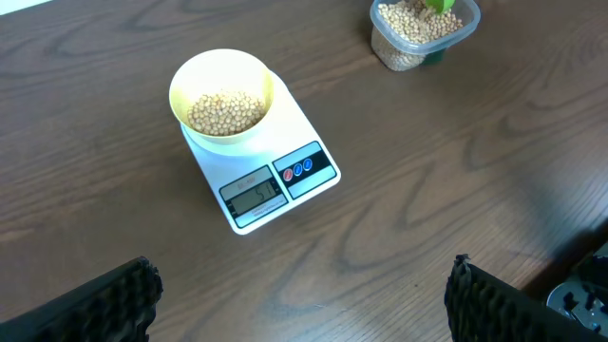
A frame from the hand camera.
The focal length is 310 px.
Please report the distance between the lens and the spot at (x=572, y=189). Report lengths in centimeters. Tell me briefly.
From the viewpoint of this photo, the spot at (x=572, y=189) is 43.8 cm away.
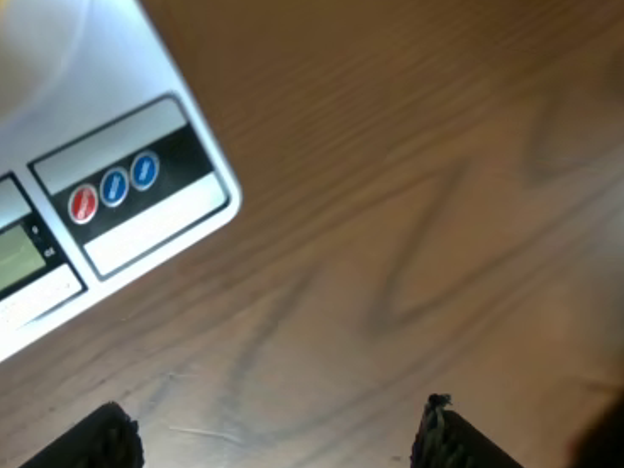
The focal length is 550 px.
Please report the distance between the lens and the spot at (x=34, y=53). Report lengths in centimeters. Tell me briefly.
From the viewpoint of this photo, the spot at (x=34, y=53) is 19.9 cm away.
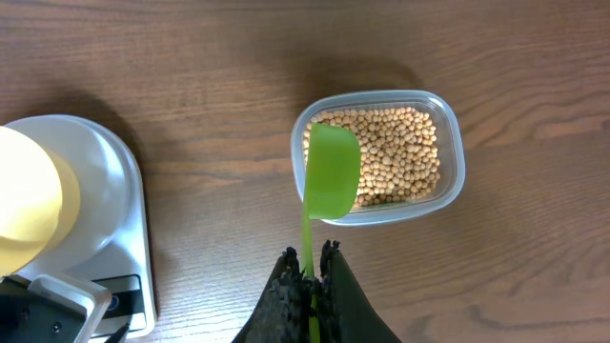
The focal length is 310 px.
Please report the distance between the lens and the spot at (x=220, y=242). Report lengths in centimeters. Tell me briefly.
From the viewpoint of this photo, the spot at (x=220, y=242) is 32.7 cm away.
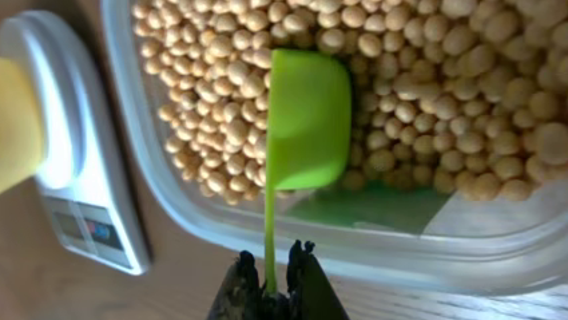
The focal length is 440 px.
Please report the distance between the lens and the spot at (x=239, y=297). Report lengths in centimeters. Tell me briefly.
From the viewpoint of this photo, the spot at (x=239, y=297) is 7.8 cm away.
